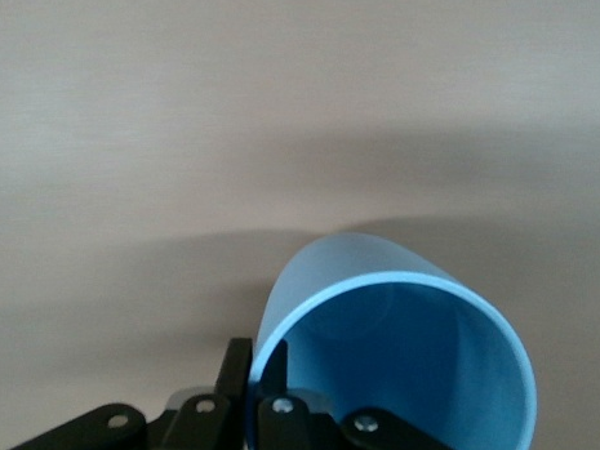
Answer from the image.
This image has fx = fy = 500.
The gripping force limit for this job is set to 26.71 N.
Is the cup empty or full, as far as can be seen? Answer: Apparently empty
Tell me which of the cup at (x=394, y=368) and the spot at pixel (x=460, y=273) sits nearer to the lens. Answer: That's the cup at (x=394, y=368).
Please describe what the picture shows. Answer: A black robotic gripper holds the rim of a blue cup against a plain greyish-beige surface.
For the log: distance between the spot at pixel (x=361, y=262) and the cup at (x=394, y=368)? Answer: I'd say 7.1 cm.
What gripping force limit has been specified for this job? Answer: 26.71 N
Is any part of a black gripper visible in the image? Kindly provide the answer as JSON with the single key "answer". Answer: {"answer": "yes"}
